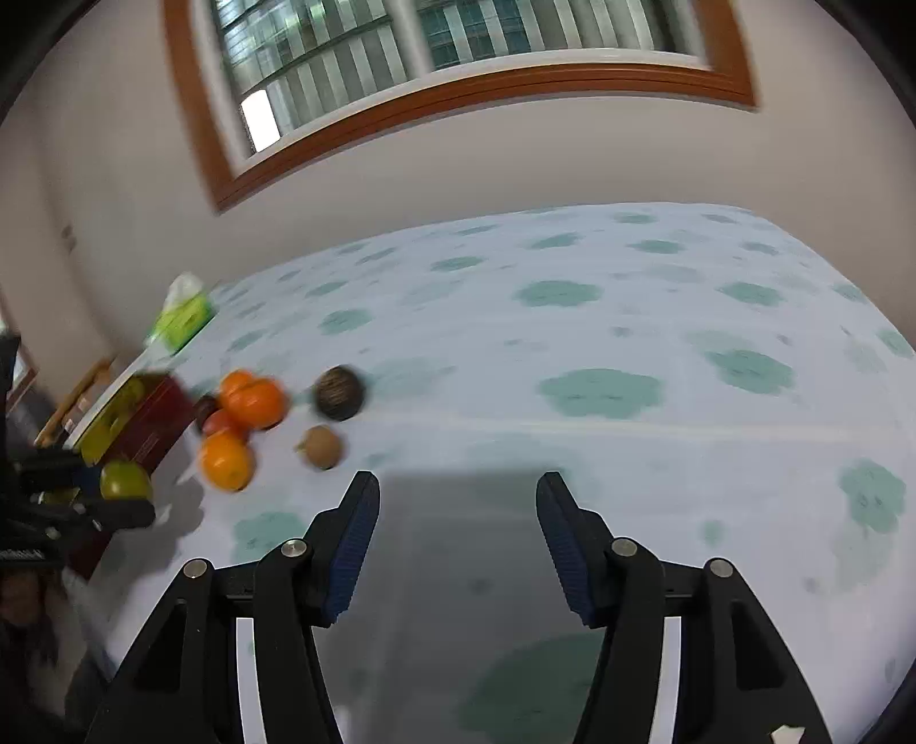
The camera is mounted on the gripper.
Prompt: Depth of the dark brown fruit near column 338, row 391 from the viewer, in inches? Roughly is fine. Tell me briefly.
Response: About 8 inches.

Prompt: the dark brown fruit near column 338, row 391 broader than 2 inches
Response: No

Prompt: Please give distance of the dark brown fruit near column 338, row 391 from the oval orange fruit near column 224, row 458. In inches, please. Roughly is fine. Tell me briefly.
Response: That's roughly 3 inches.

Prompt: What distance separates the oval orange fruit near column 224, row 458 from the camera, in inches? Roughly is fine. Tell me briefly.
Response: That's 7 inches.

